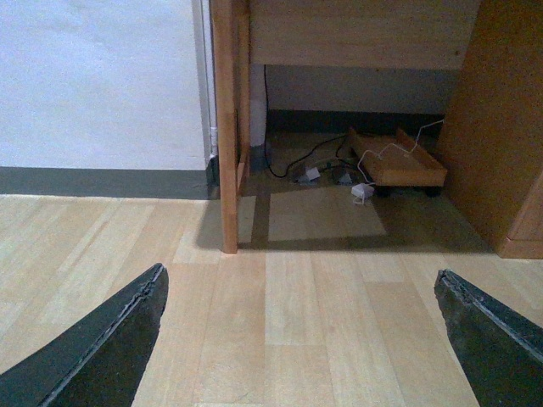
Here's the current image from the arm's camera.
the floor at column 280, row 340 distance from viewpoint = 68.1 cm.
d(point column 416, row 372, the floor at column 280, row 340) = 26.1 cm.
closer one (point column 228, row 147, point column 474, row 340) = Point column 474, row 340.
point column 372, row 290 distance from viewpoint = 81.3 cm.
